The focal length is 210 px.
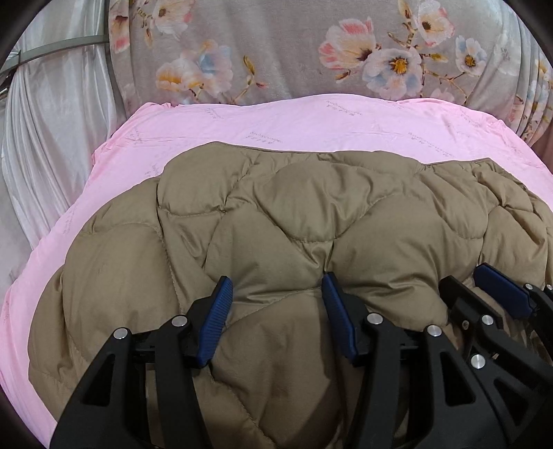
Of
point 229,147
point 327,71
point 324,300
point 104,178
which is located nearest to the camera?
point 324,300

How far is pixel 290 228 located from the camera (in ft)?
0.416

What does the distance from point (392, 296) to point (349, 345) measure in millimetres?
41

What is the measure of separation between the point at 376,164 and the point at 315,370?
0.146 metres

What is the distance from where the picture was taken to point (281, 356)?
85 millimetres

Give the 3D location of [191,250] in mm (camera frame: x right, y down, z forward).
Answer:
(-52, 16, 125)

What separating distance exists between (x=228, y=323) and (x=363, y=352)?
0.071 meters

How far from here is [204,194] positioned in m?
0.147

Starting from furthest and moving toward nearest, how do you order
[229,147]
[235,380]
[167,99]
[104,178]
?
1. [167,99]
2. [104,178]
3. [229,147]
4. [235,380]

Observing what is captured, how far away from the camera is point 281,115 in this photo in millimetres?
479

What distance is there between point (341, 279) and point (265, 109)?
549mm

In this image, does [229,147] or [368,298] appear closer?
[368,298]

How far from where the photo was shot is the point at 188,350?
0.061 m

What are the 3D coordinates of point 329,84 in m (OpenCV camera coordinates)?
(0.161, -0.426, 0.538)

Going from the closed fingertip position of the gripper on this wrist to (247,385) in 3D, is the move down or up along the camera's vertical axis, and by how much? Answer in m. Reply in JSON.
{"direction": "down", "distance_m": 0.038}

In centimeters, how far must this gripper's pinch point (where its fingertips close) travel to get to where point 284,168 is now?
8.4

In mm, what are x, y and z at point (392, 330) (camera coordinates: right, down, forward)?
(43, 39, 63)

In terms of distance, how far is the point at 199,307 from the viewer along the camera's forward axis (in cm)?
8.4

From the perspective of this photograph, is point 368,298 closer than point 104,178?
Yes

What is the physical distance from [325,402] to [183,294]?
9.1 centimetres

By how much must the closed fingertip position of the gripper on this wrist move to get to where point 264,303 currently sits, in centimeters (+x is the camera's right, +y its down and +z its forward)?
(-0.6, 0.9, -1.9)

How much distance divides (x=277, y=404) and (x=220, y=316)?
50 mm

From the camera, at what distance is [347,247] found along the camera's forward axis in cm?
11.3

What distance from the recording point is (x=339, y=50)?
43.9 cm

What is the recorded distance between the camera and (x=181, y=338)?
0.214 ft

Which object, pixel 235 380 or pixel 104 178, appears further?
pixel 104 178

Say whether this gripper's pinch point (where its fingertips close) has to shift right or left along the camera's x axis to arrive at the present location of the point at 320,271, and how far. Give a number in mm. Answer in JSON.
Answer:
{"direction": "right", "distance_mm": 25}
